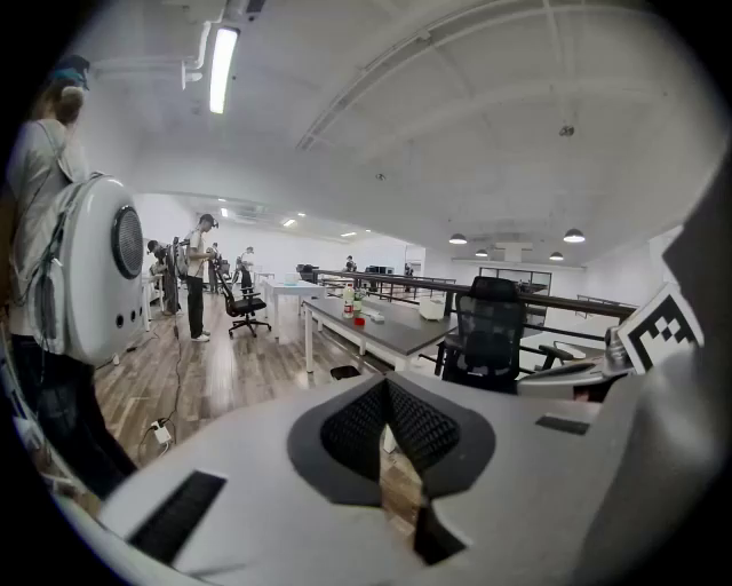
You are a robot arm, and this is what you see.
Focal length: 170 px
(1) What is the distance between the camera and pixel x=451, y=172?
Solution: 2953 mm.
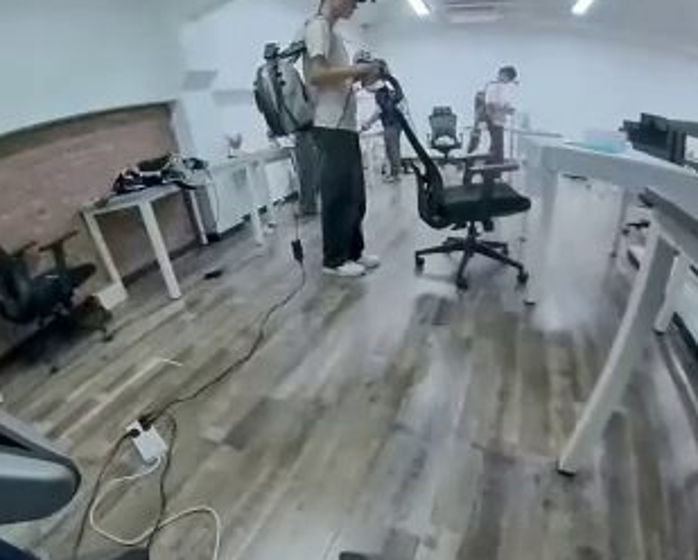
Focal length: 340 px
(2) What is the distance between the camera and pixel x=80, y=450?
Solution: 873 mm.
